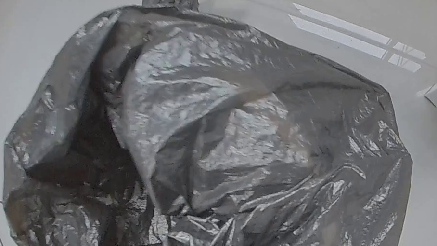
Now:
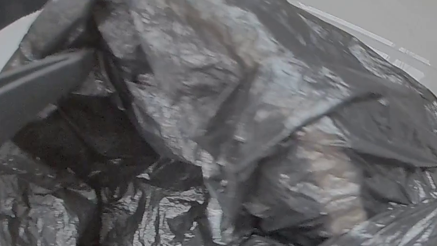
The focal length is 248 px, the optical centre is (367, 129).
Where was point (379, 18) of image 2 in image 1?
[366, 17]
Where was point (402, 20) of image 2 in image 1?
[389, 18]
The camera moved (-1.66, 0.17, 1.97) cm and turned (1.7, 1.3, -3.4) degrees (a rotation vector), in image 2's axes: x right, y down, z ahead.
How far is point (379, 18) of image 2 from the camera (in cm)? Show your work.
Match in image 1: (366, 17)
Lens distortion: too large to triangulate
Estimated depth ≈ 33.5 cm
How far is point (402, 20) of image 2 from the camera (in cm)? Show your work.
Match in image 1: (389, 18)
Lens distortion: too large to triangulate
Estimated depth ≈ 33.9 cm
